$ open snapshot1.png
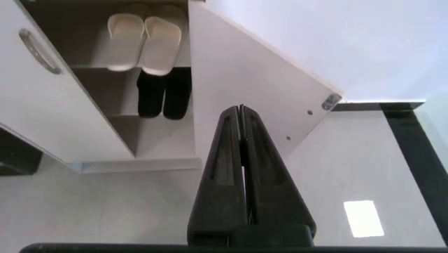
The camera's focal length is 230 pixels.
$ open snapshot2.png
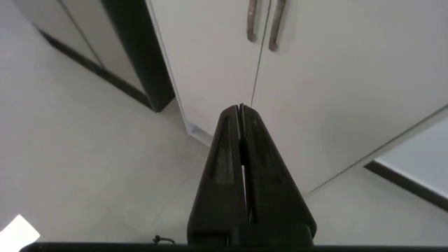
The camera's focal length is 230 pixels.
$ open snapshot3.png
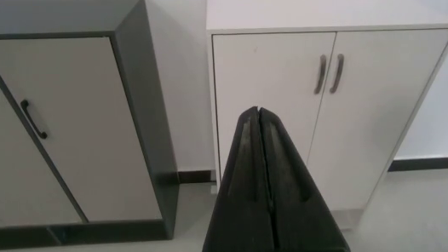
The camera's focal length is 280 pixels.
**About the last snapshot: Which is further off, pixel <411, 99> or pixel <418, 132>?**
pixel <418, 132>

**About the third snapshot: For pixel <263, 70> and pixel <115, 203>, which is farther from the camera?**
pixel <115, 203>

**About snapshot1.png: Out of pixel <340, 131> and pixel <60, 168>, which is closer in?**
pixel <60, 168>

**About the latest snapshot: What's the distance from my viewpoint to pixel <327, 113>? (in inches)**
26.0 inches

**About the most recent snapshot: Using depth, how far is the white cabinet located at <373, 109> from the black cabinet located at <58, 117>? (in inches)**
28.0 inches

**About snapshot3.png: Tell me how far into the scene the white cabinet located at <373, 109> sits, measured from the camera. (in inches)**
25.8 inches

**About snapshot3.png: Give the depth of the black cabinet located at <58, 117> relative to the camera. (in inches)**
25.4 inches

